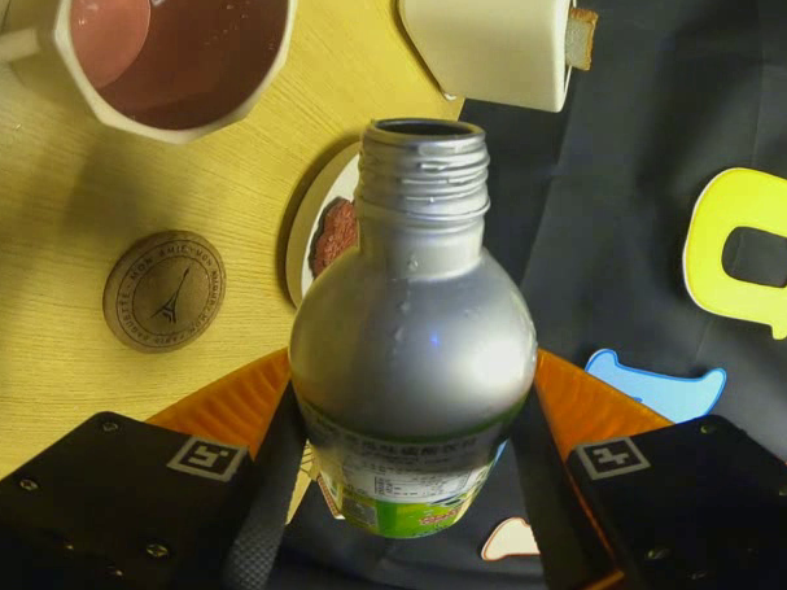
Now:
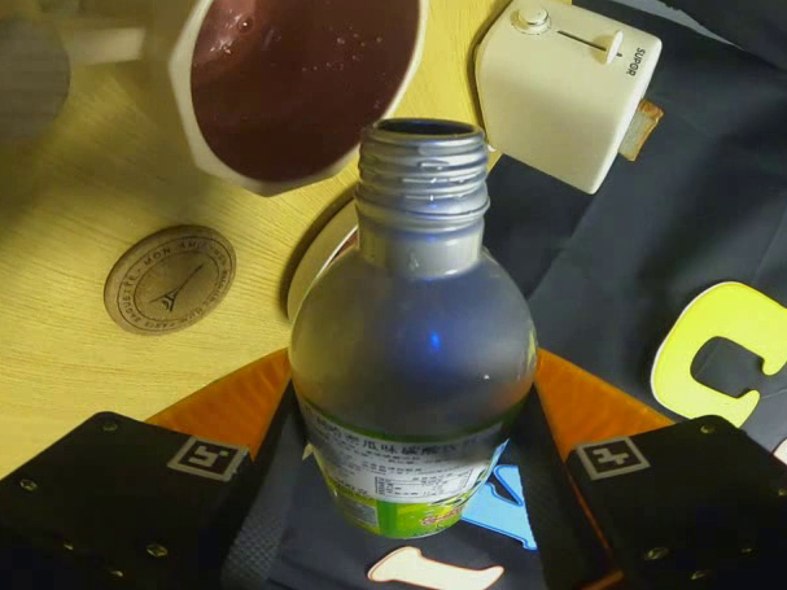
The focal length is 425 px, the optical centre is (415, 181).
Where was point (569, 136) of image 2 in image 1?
[514, 59]
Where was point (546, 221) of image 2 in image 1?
[530, 154]
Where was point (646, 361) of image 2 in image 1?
[674, 266]
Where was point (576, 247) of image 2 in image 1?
[565, 171]
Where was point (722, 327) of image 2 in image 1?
[740, 216]
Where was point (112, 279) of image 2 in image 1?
[107, 301]
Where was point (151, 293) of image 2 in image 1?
[148, 307]
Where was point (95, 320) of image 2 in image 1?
[105, 347]
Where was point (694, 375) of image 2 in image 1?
[728, 271]
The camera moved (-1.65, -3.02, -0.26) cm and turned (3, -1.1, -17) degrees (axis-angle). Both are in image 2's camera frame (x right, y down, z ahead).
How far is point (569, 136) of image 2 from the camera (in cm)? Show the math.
In image 1: (514, 59)
Lens distortion: too large to triangulate
Depth by eye ≈ 41.9 cm
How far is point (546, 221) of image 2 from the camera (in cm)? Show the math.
In image 1: (530, 154)
Lens distortion: small
Without the rotation = (530, 154) rotated by (-3, 1.1, 17) degrees = (538, 212)
Parallax in y = 212 − 221 = -9 px, too small to triangulate
Depth by eye ≈ 68.1 cm
